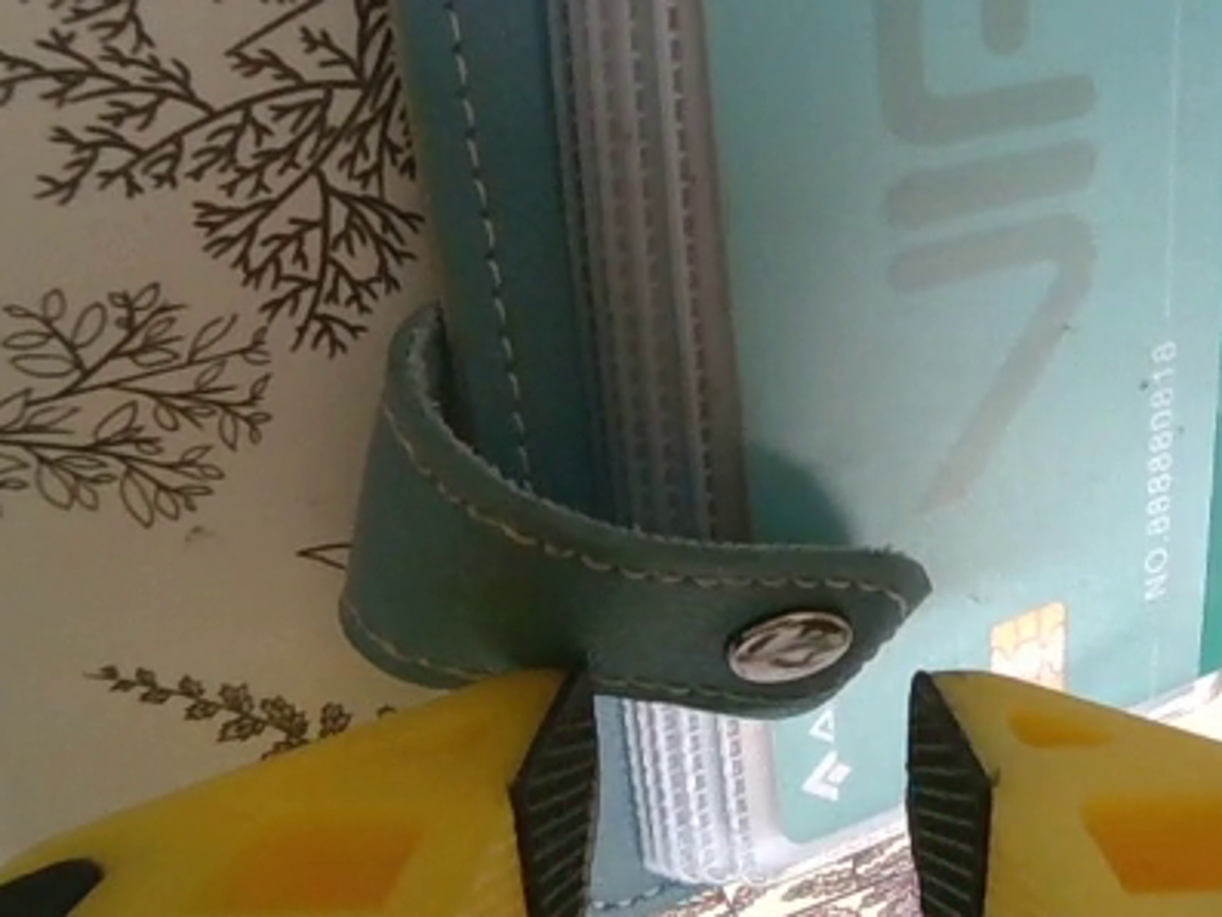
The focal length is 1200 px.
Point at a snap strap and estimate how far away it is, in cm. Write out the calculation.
Position in the image: (663, 607)
Edge pixels: (368, 467), (818, 703)
Apparent size = sqrt((818 - 368)**2 + (703 - 467)**2) = 508 px
Actual size ~ 3.9 cm
Depth = focal length * actual size / apparent size = 1200 * 3.9 / 508 = 9.2 cm
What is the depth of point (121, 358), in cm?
8.3
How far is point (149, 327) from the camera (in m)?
0.083
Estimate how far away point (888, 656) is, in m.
0.103
